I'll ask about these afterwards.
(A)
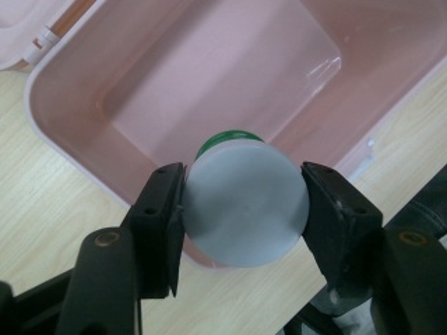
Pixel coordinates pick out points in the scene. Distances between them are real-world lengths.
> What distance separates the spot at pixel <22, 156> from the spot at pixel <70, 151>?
14.9 cm
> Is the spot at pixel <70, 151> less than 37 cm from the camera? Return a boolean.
true
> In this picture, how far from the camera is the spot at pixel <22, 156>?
27.3 cm
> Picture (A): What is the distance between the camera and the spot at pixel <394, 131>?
32.7 cm
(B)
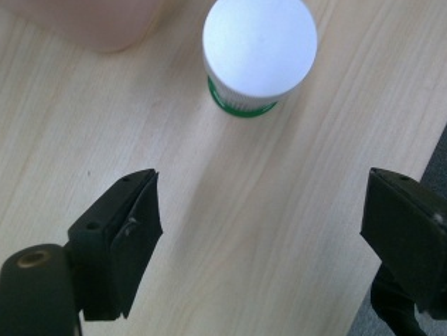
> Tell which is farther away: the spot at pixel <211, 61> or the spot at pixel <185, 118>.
the spot at pixel <185, 118>
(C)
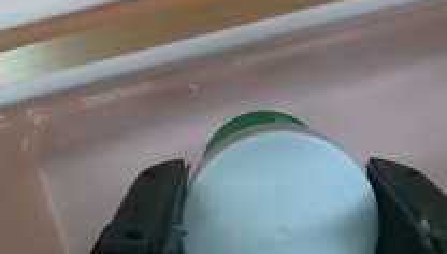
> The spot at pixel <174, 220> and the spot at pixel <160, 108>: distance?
11.9 cm
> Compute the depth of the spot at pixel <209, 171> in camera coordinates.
9.0 cm
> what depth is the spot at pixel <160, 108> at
20.2 cm
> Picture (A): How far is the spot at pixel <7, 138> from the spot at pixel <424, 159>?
42.4 cm
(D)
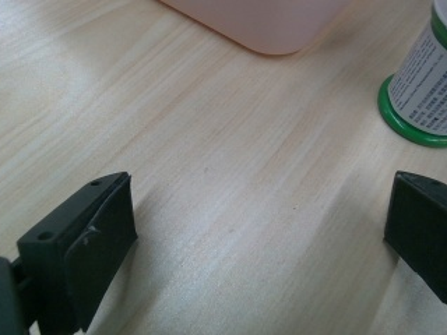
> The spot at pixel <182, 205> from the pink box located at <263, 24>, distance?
8.2 cm
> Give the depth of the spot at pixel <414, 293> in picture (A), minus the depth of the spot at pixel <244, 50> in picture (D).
-8.8 cm
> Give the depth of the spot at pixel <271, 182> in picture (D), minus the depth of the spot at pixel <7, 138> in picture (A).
-15.7 cm
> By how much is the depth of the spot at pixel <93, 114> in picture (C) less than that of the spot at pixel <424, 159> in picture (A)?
14.0 cm
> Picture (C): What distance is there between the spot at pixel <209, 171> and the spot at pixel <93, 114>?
12.2 cm
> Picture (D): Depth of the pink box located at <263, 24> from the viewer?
12.6 cm
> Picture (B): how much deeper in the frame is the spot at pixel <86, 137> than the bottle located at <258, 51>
5.1 cm
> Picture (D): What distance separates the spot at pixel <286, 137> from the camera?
12.0 cm
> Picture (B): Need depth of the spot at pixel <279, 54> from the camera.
10.8 cm
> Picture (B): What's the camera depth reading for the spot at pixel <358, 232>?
16.6 cm
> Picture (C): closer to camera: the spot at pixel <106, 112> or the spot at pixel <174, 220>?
the spot at pixel <174, 220>
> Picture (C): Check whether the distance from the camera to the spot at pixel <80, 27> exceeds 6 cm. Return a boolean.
true
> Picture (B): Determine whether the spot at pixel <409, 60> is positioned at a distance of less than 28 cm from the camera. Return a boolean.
true
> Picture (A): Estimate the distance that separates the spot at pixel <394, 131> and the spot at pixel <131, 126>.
27.2 cm
